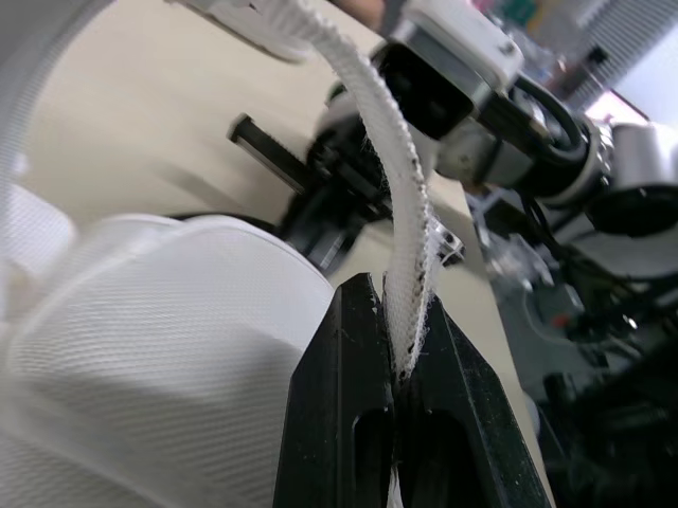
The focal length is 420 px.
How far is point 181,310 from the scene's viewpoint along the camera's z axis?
9.6 cm

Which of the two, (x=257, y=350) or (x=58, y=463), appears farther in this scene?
(x=257, y=350)

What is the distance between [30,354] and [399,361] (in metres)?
0.064

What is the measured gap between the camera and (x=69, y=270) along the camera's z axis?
0.091 metres

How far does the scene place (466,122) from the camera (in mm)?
162

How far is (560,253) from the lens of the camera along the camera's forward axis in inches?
13.34

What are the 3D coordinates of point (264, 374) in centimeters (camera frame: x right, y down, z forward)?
(-1.7, 2.7, 9.3)

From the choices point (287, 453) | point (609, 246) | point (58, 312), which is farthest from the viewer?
point (609, 246)

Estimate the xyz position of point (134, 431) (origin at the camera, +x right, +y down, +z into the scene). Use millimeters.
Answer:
(-35, 30, 69)

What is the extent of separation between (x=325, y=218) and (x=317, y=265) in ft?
0.069

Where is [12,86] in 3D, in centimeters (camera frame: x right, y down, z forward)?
(-5.3, -2.7, 6.6)

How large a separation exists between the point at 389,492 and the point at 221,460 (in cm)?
3.2

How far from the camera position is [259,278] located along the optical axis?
124 mm

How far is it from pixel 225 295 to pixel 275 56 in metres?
0.315

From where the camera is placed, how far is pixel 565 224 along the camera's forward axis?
0.320 m

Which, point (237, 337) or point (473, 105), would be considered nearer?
point (237, 337)

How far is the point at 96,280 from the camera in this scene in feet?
0.270

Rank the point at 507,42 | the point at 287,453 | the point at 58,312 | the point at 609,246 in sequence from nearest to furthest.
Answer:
the point at 287,453 → the point at 58,312 → the point at 507,42 → the point at 609,246

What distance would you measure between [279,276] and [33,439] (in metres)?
0.074

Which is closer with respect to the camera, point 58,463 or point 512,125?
point 58,463

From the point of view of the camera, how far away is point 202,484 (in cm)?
6.8

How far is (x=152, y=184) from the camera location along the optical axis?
198 millimetres

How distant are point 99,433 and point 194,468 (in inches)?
0.67
